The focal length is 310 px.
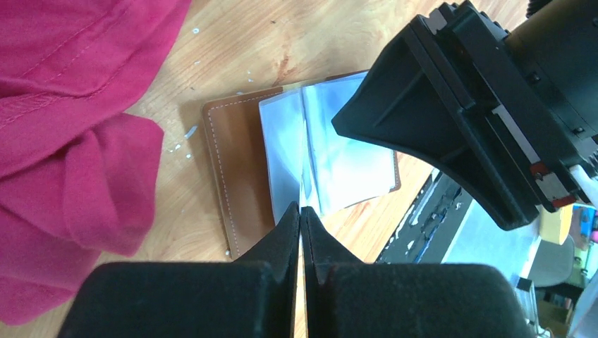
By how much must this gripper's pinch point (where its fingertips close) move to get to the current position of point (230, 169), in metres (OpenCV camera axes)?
(-0.045, -0.020, 0.037)

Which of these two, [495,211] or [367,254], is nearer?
[495,211]

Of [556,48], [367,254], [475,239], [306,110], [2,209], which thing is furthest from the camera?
[475,239]

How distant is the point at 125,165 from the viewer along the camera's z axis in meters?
0.124

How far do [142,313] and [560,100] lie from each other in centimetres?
14.8

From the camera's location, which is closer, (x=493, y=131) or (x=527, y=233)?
(x=493, y=131)

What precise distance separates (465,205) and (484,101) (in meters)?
0.340

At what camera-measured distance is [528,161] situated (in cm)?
12.2

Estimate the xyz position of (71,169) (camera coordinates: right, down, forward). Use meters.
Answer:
(-0.077, -0.001, 0.100)

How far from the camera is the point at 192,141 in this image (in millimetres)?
170

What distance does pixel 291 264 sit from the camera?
7.8 cm

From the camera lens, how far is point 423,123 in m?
0.151

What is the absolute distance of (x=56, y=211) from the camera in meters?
0.092

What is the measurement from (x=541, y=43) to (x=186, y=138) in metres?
0.168

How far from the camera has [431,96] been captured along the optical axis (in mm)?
146

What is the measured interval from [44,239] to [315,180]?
15.7 centimetres

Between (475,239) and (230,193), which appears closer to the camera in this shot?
(230,193)

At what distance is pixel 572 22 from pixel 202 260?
0.673 ft

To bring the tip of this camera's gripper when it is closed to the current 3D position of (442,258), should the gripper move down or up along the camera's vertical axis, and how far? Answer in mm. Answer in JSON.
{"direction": "down", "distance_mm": 93}

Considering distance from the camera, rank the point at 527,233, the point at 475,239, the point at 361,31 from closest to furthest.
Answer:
the point at 361,31 → the point at 475,239 → the point at 527,233

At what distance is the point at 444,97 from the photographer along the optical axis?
0.128 metres

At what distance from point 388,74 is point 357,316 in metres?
0.151

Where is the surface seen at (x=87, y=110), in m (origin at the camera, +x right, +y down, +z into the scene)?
(-0.084, -0.024, 0.117)

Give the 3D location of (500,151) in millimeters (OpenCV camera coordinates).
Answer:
(81, -9, 125)

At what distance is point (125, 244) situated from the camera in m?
0.112

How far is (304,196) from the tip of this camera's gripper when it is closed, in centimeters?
6.2

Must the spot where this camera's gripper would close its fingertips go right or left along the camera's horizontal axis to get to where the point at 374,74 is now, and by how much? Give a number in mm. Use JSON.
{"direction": "right", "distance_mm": 38}
